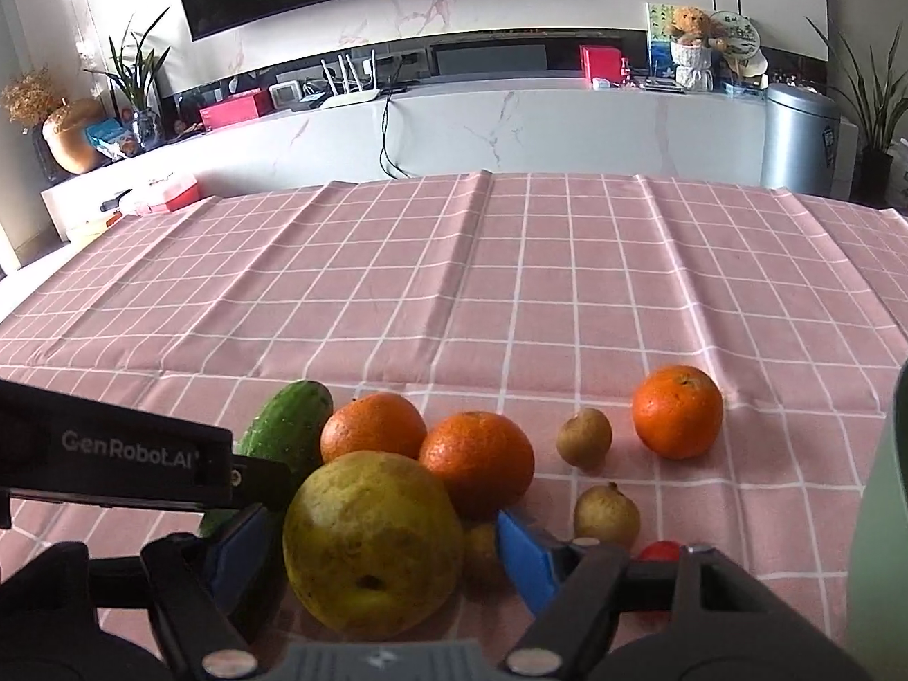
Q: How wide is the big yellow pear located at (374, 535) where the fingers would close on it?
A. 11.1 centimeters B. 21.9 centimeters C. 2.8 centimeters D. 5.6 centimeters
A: D. 5.6 centimeters
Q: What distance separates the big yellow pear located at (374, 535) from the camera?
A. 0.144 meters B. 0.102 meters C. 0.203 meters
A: A. 0.144 meters
